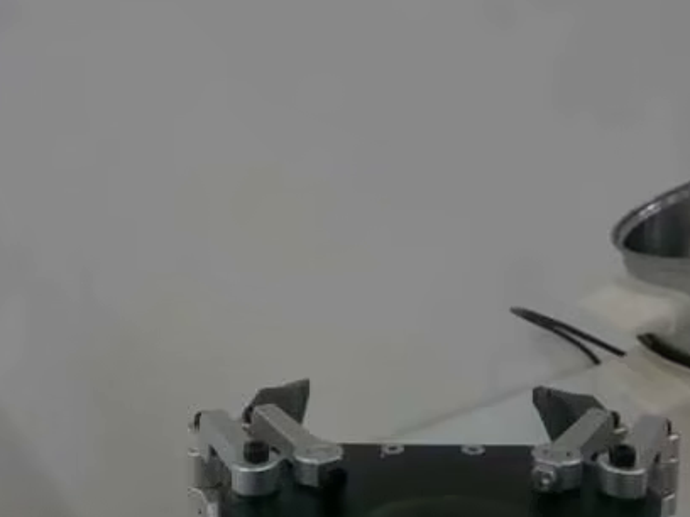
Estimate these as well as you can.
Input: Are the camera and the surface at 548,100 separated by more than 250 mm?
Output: Yes.
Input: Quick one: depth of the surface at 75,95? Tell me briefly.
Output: Roughly 597 mm.
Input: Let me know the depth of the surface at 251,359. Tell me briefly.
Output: Estimated at 649 mm.
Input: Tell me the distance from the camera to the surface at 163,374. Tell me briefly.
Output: That's 647 mm.
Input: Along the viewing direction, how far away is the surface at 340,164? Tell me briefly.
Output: Estimated at 621 mm.
